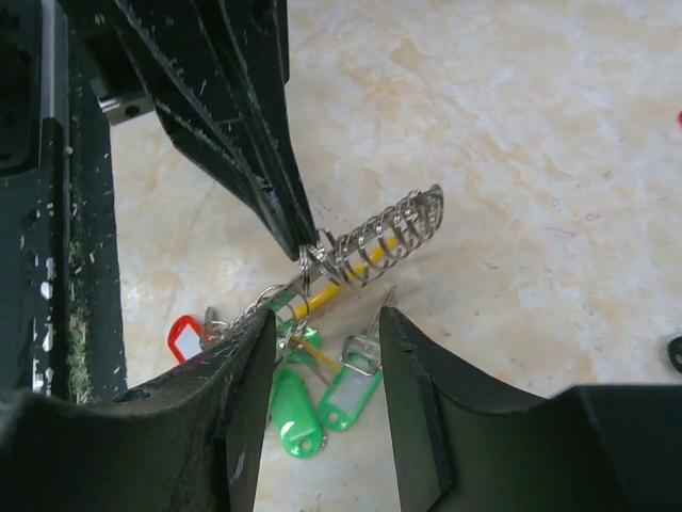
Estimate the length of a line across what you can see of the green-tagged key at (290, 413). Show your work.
Real size ≈ 2.3 cm
Opposite edges: (272, 421), (313, 405)
Apparent size = √((313 − 272)² + (421 − 405)²) = 44 px
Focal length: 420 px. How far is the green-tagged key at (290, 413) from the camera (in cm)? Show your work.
Depth = focal length × real size / apparent size = 420 × 2.3 / 44 = 22.0 cm
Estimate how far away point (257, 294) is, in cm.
25.9
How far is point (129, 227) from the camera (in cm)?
28.0
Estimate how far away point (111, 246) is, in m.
0.292
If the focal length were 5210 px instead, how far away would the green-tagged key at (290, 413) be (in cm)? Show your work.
Depth = focal length × real size / apparent size = 5210 × 2.3 / 44 = 272.3 cm
